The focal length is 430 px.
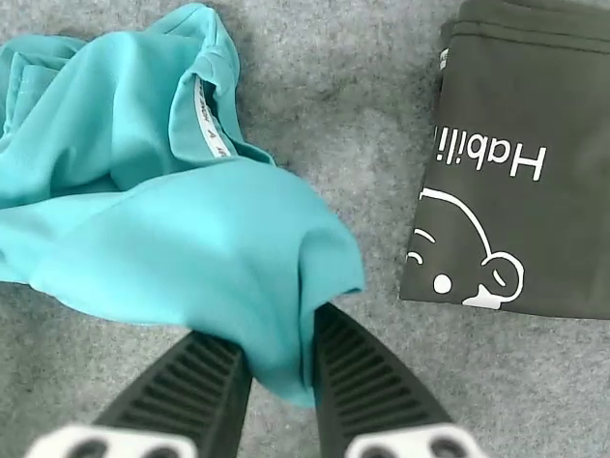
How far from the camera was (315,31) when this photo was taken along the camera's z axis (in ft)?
0.855

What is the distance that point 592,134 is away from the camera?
240 millimetres

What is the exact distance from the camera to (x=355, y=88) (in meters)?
0.262

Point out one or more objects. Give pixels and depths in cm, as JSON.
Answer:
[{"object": "folded dark olive shirt", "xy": [528, 162], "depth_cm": 24.7}]

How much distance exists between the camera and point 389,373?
0.096 meters

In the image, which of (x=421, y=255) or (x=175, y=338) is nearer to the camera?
(x=421, y=255)

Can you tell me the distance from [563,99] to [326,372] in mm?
222

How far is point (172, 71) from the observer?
0.221 meters

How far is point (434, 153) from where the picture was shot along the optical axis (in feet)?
0.781

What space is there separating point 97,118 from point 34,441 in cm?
21.8

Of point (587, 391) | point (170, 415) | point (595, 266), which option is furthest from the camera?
point (587, 391)

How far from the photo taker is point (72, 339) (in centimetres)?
28.0

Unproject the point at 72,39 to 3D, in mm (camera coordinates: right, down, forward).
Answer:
(-134, -110, 256)

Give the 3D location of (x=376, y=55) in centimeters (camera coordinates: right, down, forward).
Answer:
(4.3, -10.3, 26.0)

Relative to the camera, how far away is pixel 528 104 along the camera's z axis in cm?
24.0

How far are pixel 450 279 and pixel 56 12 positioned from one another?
28.5 cm

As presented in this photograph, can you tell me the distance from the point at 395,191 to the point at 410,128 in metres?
0.039
